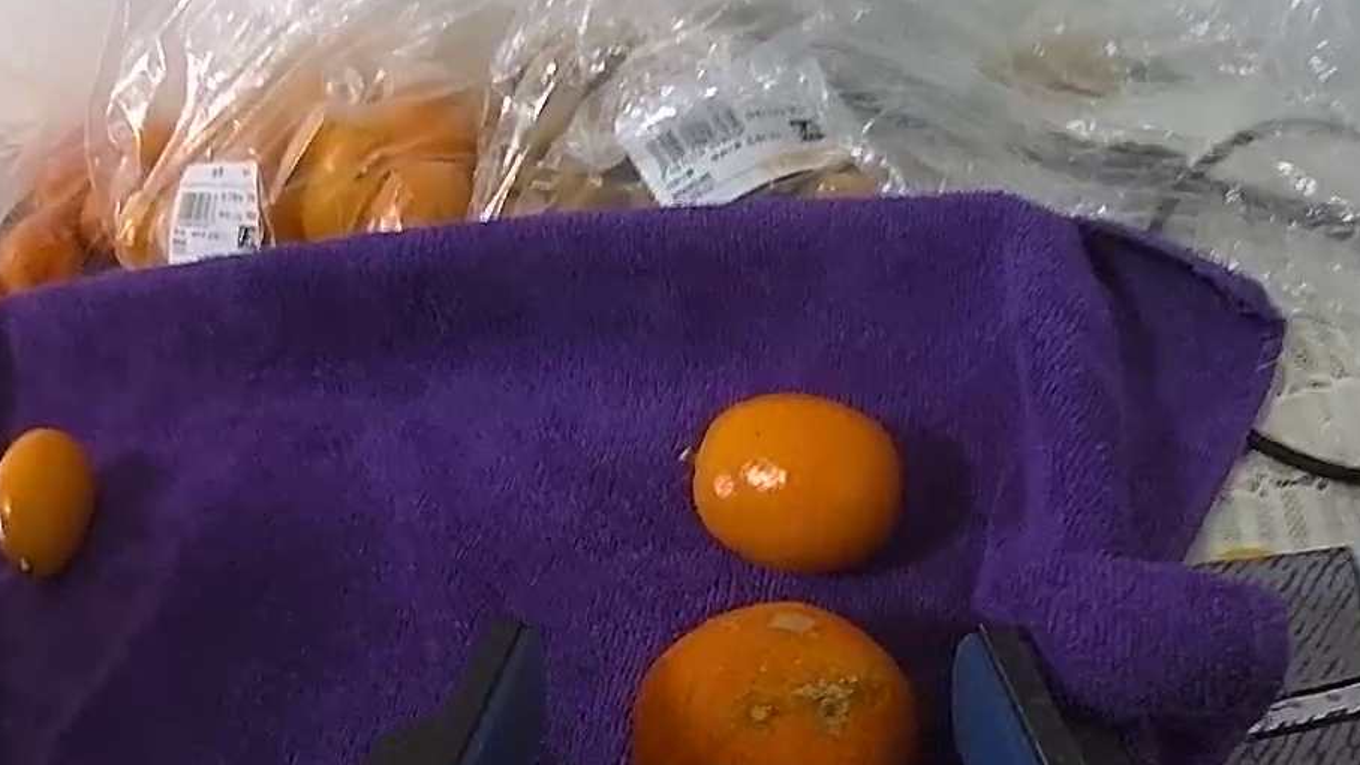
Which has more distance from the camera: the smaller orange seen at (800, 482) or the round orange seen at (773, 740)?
smaller orange
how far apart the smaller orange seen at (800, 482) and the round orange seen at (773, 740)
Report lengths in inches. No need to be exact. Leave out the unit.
2
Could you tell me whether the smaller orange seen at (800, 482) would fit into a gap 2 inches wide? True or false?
True
